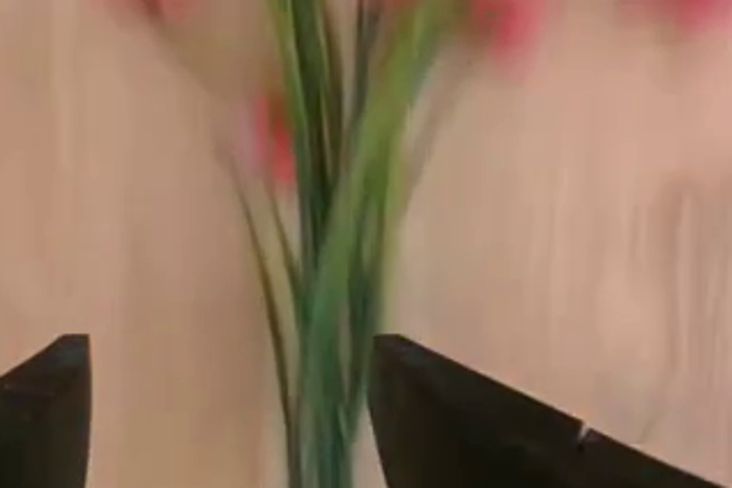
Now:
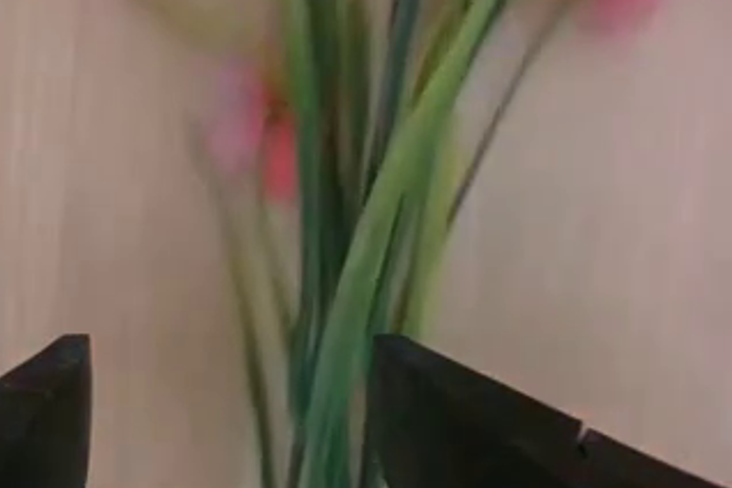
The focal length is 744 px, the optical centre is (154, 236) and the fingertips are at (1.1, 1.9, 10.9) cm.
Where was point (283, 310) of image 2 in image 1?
[292, 277]
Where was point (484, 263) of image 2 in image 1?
[431, 235]
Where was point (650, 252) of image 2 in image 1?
[543, 220]
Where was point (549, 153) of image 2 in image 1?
[471, 155]
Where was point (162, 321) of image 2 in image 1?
[203, 296]
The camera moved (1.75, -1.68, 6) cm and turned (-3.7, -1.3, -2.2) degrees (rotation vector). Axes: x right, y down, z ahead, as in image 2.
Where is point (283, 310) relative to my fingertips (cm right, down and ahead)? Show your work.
Same point in image 1: (292, 277)
Lens distortion: small
Corrected for the turn = (292, 277) rotated by (3.7, 1.3, 2.2) degrees = (309, 235)
Shift in y = 235 − 310 = -75 px
Pixels from centre = 235 − 236 = -1 px
Depth = (focal length × move down − pixels from centre × move ahead) ÷ shift = (744 × (-1.68) − (-1) × 6) ÷ (-75) = (-1249.92 − (-6)) ÷ (-75) = -1243.92 ÷ (-75) = 16.6 cm
Right of the camera = (x − centre x) × depth ÷ focal length = (283 − 154) × 16.6 ÷ 744 = 2.9 cm
Down from the camera = (y − centre y) × depth ÷ focal length = (310 − 236) × 16.6 ÷ 744 = 1.7 cm
From the fingertips = (right, down, depth) − fingertips = (2.9, 1.7, 16.6) − (1.1, 1.9, 10.9) = (1.8, -0.2, 5.7) cm
Between the fingers? no
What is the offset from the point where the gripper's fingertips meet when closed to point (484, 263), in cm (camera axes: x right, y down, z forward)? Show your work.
Same point in image 1: (431, 235)
Lens distortion: small
Corrected for the turn = (431, 235) rotated by (3.7, 1.3, 2.2) degrees = (452, 198)
Shift in y = 198 − 263 = -65 px
Pixels from centre = 198 − 236 = -38 px
Depth = (focal length × move down − pixels from centre × move ahead) ÷ shift = (744 × (-1.68) − (-38) × 6) ÷ (-65) = (-1249.92 − (-228)) ÷ (-65) = -1021.92 ÷ (-65) = 15.7 cm
Right of the camera = (x − centre x) × depth ÷ focal length = (484 − 154) × 15.7 ÷ 744 = 7.0 cm
Down from the camera = (y − centre y) × depth ÷ focal length = (263 − 236) × 15.7 ÷ 744 = 0.6 cm
From the fingertips = (right, down, depth) − fingertips = (7.0, 0.6, 15.7) − (1.1, 1.9, 10.9) = (5.9, -1.3, 4.8) cm
Between the fingers? no
